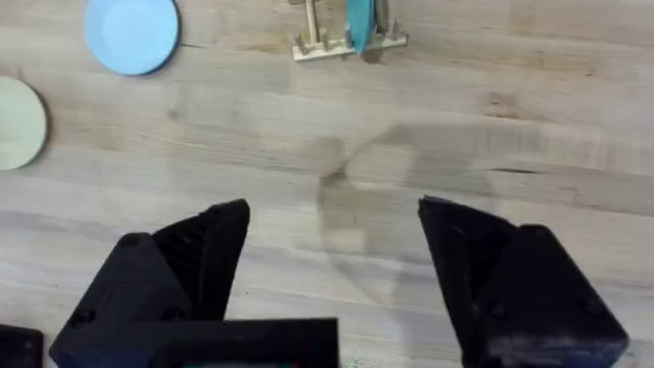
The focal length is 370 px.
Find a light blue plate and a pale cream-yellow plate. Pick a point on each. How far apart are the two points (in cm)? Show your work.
Light blue plate: pixel (130, 26), depth ≈ 44.4 cm
Pale cream-yellow plate: pixel (24, 124), depth ≈ 46.5 cm
Gap in the image plane ≈ 18.4 cm
Depth gap = 46.5 − 44.4 = 2.1 cm
Total distance = √(gap in the image plane² + depth gap²) = √(18.4² + 2.1²) = 18.5 cm
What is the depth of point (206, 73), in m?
0.45
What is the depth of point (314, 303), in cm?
45.2
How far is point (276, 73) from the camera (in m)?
0.44
